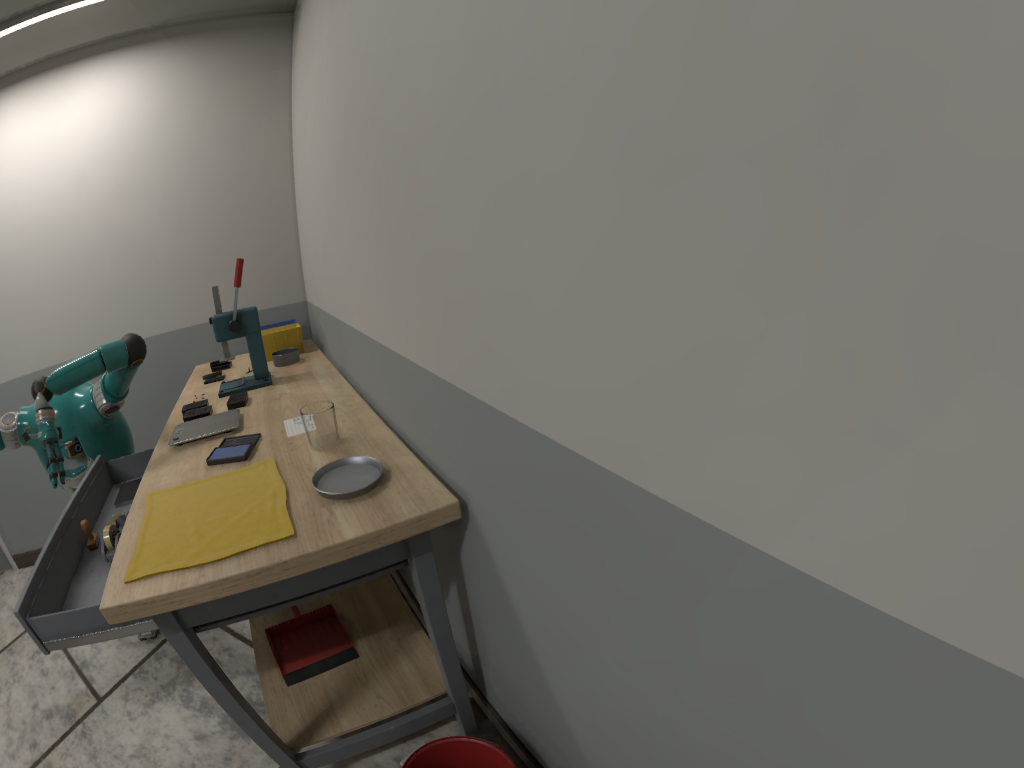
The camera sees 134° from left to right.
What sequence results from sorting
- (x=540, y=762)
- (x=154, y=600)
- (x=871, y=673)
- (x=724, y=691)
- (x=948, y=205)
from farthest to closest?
1. (x=540, y=762)
2. (x=154, y=600)
3. (x=724, y=691)
4. (x=871, y=673)
5. (x=948, y=205)

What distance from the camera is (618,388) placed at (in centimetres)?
36.2

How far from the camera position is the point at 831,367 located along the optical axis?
20.3cm

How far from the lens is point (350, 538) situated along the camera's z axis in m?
0.616

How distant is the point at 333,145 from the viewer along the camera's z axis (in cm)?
105.0

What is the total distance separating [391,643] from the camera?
1.106m

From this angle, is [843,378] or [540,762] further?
[540,762]

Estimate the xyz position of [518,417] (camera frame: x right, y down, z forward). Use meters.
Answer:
(0.008, 0.040, 0.515)

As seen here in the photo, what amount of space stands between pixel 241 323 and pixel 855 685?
1.710 meters

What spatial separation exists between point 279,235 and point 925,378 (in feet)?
7.956

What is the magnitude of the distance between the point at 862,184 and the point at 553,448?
14.92 inches

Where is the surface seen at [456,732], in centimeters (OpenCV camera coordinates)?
(-16.7, 104.8, 101.7)

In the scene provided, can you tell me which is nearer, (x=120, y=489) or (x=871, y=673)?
(x=871, y=673)

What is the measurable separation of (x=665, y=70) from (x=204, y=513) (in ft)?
3.024

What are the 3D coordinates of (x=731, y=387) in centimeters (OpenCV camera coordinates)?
(14.6, 0.2, 26.7)

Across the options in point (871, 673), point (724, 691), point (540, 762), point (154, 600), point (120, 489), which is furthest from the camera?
point (120, 489)

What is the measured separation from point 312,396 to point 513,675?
97.3 cm

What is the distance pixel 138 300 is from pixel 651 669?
2481mm

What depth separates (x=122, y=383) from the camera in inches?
36.61

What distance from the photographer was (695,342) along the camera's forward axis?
0.284m

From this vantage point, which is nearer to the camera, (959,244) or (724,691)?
(959,244)

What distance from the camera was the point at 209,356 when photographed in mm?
1901

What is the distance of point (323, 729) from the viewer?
0.799 meters
